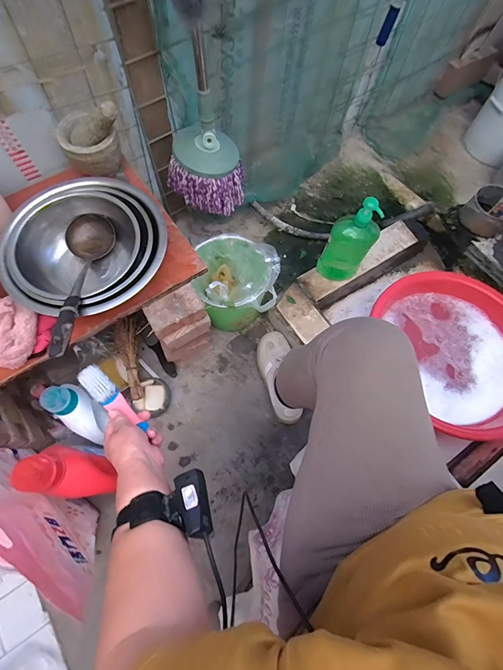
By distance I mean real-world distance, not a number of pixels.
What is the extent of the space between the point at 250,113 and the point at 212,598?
1.203 meters

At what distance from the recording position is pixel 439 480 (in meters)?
0.391

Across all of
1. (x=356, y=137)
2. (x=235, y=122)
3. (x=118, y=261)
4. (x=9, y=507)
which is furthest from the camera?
(x=356, y=137)

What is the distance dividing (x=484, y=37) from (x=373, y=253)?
1.019 m

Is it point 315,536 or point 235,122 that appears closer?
point 315,536

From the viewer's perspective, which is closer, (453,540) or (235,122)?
(453,540)

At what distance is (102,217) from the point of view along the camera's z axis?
63.6 cm

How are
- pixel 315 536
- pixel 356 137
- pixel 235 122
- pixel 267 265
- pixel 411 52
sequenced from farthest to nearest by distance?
pixel 356 137 → pixel 411 52 → pixel 235 122 → pixel 267 265 → pixel 315 536

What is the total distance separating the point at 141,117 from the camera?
0.721 metres

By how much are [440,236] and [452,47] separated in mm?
709

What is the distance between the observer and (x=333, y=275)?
92.5 cm

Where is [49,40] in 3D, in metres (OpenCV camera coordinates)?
(-0.347, -0.505, 0.550)

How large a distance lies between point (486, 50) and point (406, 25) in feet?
1.967

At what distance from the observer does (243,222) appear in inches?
43.99

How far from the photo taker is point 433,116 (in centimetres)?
135.3

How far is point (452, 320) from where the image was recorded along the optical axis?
3.021ft

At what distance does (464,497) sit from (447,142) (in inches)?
58.78

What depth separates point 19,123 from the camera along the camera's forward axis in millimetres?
617

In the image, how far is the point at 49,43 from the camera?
1.813 feet

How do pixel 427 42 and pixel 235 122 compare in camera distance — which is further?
pixel 427 42

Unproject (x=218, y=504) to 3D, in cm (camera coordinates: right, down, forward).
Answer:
(-7.9, 40.7, 76.8)

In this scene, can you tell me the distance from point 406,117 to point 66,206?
1.365m

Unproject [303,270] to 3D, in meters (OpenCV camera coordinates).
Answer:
(0.169, -0.210, 1.048)
